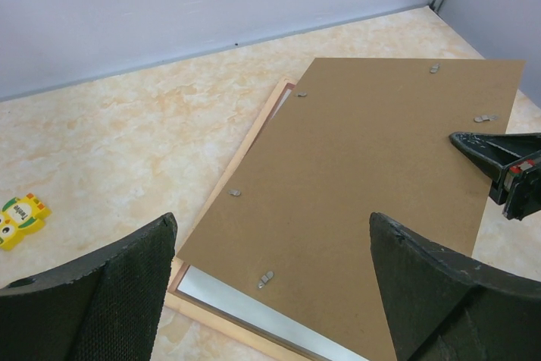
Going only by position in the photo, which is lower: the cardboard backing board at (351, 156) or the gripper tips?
the gripper tips

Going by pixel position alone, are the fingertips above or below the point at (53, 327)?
above

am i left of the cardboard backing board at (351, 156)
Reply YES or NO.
YES

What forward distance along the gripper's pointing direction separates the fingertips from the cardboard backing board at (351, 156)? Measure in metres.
0.203 m

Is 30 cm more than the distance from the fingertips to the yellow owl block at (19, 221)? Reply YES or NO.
NO

